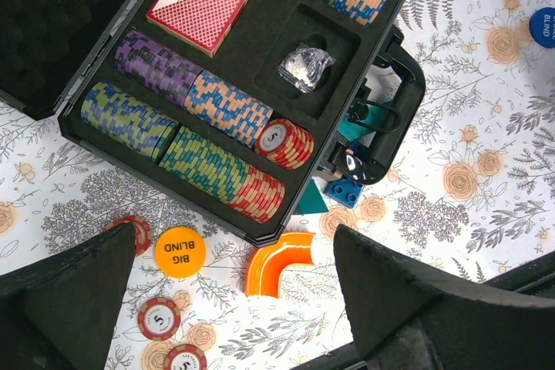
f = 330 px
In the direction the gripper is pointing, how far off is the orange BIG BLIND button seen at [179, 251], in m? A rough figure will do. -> 0.08 m along the approach axis.
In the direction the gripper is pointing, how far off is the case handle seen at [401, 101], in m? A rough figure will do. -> 0.19 m along the approach axis.
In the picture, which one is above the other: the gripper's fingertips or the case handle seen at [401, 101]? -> In the picture, the case handle seen at [401, 101] is above the gripper's fingertips.
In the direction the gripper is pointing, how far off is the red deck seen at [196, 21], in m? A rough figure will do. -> 0.21 m along the approach axis.
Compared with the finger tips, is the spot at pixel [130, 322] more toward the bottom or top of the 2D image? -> The spot at pixel [130, 322] is closer to the bottom edge than the finger tips.
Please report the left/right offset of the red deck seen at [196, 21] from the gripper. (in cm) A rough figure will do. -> For the red deck seen at [196, 21]: 3 cm to the left.
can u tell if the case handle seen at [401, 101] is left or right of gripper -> Going by the photo, right.
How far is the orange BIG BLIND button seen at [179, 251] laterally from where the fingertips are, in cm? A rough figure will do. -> From here, 5 cm to the left.
